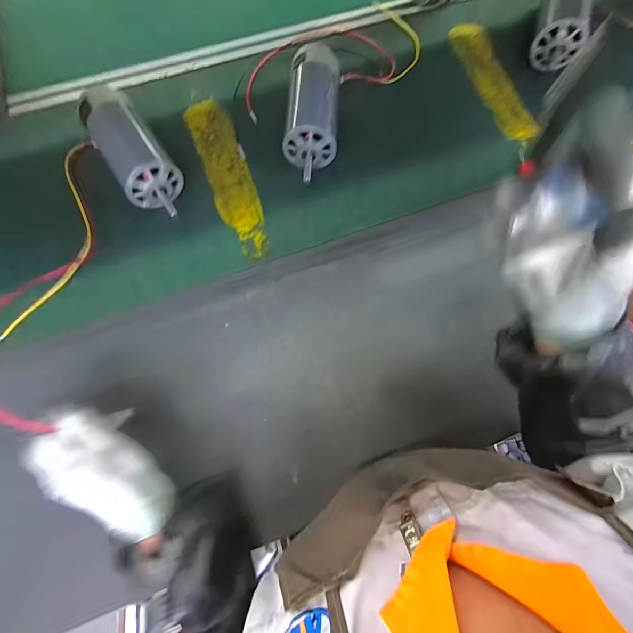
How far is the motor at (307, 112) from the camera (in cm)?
50.0
